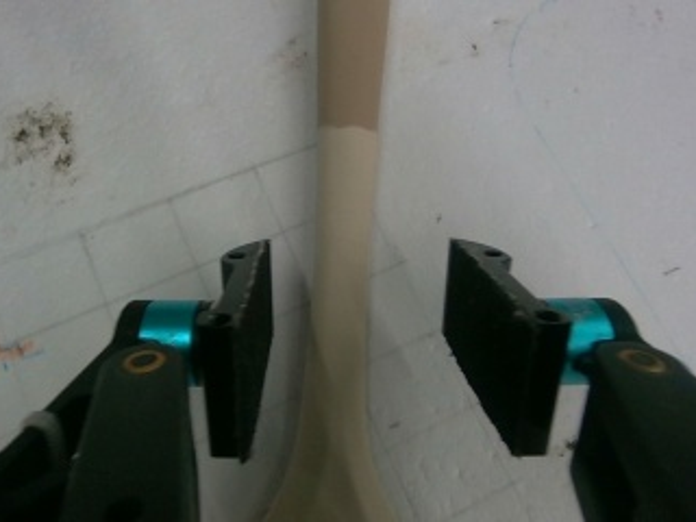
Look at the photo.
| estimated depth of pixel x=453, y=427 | 11.6 centimetres |
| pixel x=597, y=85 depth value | 15.0 centimetres |
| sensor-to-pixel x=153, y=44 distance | 13.1 centimetres |
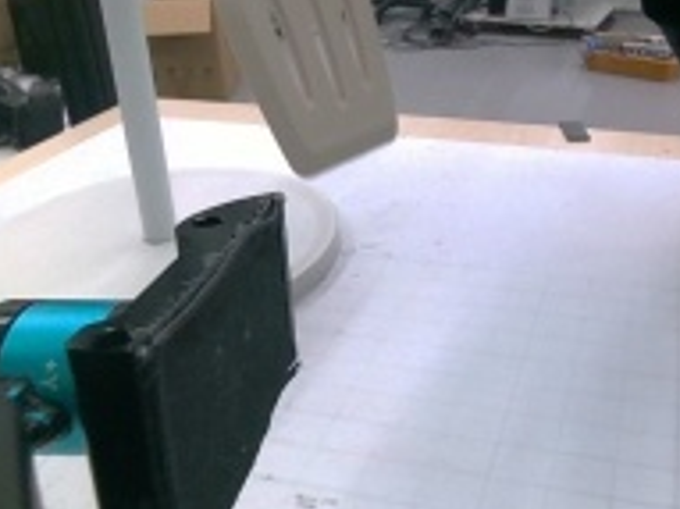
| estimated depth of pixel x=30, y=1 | 307.6 centimetres |
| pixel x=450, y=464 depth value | 31.0 centimetres |
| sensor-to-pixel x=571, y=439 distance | 31.2 centimetres |
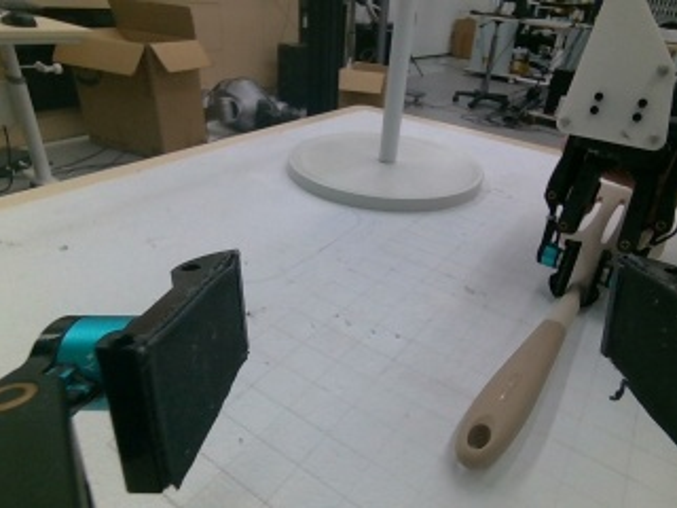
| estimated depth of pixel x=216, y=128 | 255.9 centimetres |
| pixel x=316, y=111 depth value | 152.2 centimetres |
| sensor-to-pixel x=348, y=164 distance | 47.9 centimetres |
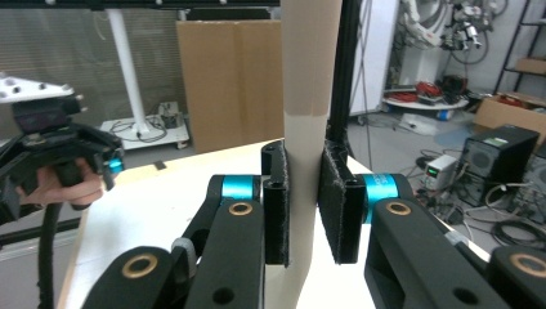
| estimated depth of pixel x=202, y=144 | 210.1 centimetres |
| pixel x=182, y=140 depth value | 212.3 centimetres |
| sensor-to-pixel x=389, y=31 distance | 230.9 centimetres |
